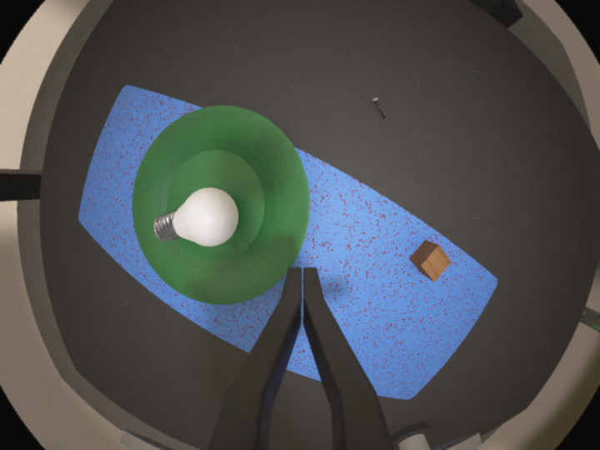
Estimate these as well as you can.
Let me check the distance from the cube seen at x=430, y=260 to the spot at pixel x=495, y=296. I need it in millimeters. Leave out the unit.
177
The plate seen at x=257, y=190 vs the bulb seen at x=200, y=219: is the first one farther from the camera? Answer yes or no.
Yes.
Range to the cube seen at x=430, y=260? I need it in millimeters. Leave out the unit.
171
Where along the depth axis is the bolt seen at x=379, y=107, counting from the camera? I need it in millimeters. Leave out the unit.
179
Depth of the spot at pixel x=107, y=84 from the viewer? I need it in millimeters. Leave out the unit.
185
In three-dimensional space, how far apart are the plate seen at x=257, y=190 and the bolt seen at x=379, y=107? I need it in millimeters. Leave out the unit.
148
